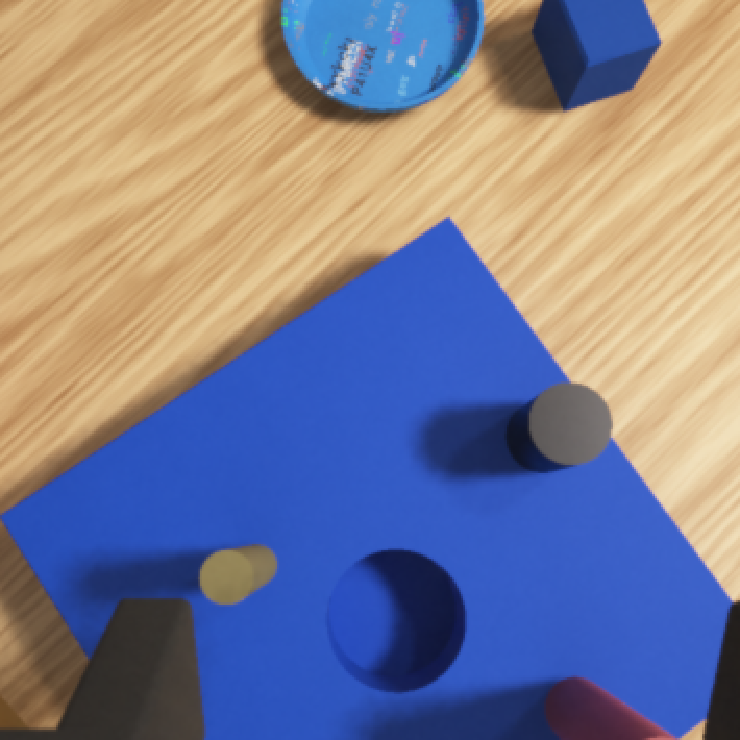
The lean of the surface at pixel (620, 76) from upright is 0°.
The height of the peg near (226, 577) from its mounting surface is 0.049 m.
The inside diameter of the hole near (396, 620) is 0.038 m.
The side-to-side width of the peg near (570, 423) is 0.020 m.
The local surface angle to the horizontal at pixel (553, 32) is 90°.
